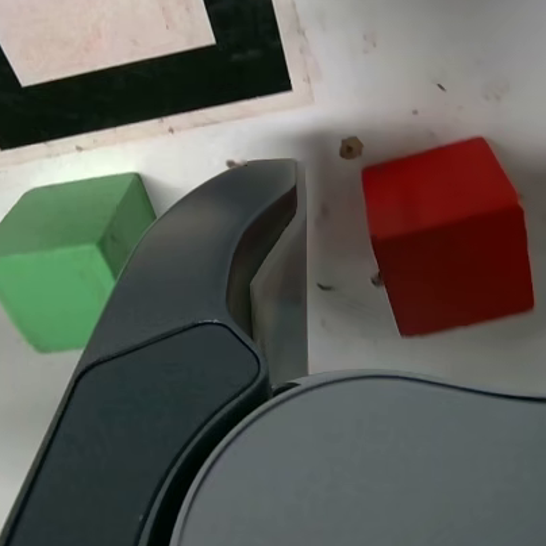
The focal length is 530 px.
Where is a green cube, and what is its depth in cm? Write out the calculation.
Location: (65, 257)
Edges: (15, 326), (96, 177)
Size in pixels = √((96 - 15)² + (326 - 177)²) = 170 px
Actual size ≈ 5.2 cm
Depth = focal length · actual size / size in pixels = 530 · 5.2 / 170 = 16.2 cm
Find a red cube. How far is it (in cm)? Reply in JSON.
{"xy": [449, 235], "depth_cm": 13.7}
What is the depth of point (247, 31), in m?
0.143
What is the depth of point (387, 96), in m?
0.154
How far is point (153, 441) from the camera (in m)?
0.063
